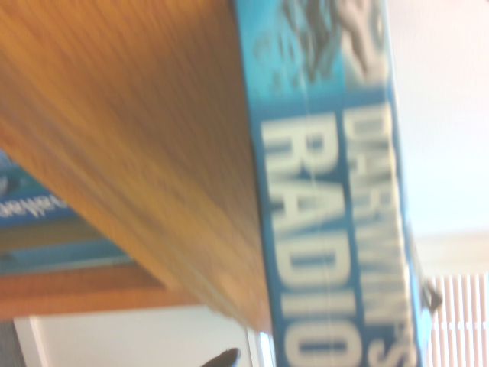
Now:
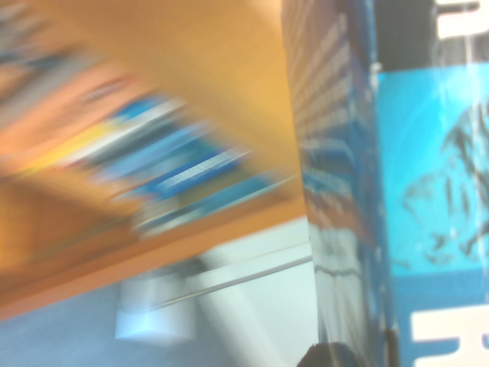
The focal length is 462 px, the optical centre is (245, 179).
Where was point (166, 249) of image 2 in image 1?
out of view
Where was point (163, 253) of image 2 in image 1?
out of view
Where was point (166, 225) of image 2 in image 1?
out of view
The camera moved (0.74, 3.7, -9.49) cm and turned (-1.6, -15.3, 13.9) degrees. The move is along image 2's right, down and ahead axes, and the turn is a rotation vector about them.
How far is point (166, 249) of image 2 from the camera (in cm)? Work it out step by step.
Match in image 1: out of view, so can't triangulate
Estimated depth ≈ 46.1 cm
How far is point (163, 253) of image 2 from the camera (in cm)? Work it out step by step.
Match in image 1: out of view, so can't triangulate
Estimated depth ≈ 46.7 cm
